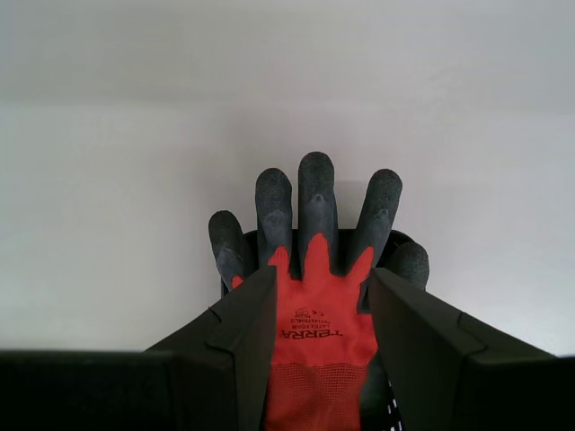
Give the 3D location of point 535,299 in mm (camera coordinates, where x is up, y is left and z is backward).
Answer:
(-71, -209, -298)

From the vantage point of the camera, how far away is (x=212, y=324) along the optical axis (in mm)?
67

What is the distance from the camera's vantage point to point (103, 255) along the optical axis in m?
0.283

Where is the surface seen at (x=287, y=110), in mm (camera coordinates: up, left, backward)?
(85, 5, -278)

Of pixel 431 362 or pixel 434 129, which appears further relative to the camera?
pixel 434 129

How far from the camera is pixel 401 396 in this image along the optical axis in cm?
8.1

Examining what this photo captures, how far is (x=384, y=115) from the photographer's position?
0.921ft

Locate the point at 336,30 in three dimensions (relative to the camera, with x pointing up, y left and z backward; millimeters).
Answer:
(148, -34, -273)

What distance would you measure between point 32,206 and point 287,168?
0.207m

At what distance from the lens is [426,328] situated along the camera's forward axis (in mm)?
68

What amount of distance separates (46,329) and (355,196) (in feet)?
0.911

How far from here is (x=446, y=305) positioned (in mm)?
77

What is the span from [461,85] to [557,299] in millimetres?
201

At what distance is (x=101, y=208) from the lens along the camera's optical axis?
11.00 inches

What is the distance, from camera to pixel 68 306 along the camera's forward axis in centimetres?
28.5

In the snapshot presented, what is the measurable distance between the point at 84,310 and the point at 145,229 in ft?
0.280

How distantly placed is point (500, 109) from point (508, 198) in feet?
0.242

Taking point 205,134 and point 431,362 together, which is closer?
point 431,362

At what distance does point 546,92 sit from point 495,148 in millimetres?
61

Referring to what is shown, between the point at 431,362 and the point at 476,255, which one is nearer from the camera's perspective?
the point at 431,362

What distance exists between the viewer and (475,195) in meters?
0.289
